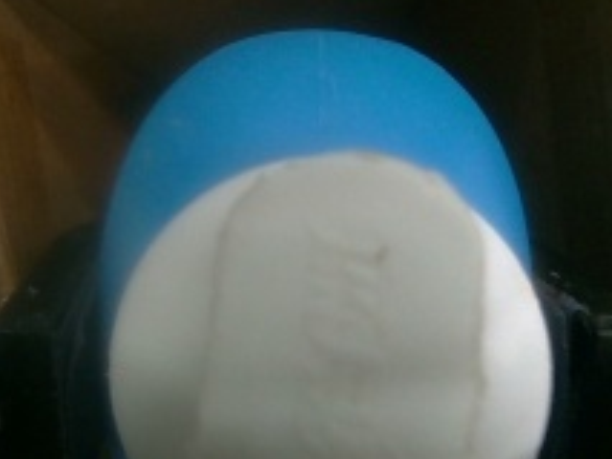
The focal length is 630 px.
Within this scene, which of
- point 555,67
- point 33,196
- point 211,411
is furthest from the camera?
point 555,67

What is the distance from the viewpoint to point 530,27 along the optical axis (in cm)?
10.0

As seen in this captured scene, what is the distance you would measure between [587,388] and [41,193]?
77mm

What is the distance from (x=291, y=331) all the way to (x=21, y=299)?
3.5 cm

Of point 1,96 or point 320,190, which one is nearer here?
point 320,190

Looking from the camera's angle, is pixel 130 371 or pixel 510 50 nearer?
pixel 130 371

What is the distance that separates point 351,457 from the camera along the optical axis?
65mm

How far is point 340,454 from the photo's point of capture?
0.064 m

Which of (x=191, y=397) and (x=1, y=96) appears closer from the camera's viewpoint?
(x=191, y=397)

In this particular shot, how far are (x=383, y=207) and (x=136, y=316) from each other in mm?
28

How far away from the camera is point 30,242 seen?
82 millimetres

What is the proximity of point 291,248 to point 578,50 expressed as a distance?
0.207 ft

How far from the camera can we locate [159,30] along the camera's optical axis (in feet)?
0.436

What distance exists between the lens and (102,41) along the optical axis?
0.128 m

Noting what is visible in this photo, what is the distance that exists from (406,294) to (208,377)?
0.022 meters

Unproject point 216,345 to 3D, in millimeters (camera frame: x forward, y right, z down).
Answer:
(63, -9, 12)

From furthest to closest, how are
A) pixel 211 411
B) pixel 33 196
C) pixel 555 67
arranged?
1. pixel 555 67
2. pixel 33 196
3. pixel 211 411

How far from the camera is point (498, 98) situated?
0.370 ft

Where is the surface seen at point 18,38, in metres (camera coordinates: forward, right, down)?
(0.086, -0.041, -0.028)

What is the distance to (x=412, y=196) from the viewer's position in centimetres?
6.6

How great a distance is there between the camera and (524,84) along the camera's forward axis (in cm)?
12.1

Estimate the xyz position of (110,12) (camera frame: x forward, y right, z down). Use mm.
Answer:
(109, -35, -39)

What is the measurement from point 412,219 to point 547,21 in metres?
0.061
